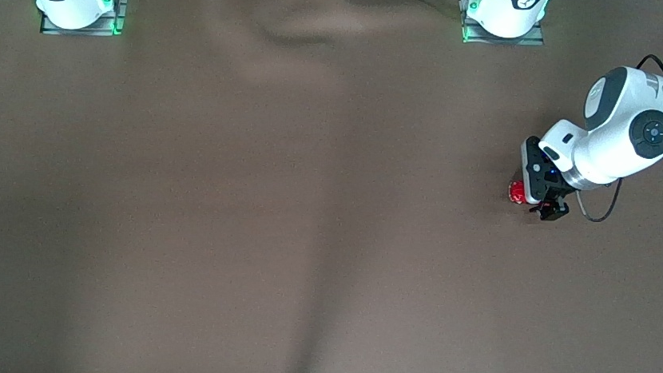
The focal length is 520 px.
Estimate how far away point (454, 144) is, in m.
1.157
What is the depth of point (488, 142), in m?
1.158
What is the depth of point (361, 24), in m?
1.246
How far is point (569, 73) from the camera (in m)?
1.211
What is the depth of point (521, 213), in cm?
110.4
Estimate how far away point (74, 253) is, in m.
1.079
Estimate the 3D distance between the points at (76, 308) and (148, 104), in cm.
47.7
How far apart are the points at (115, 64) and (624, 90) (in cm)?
102.3
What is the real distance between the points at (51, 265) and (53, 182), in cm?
18.5
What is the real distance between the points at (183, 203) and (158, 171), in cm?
9.6
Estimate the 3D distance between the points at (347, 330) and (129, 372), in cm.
42.9
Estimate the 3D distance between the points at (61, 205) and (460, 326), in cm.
86.3
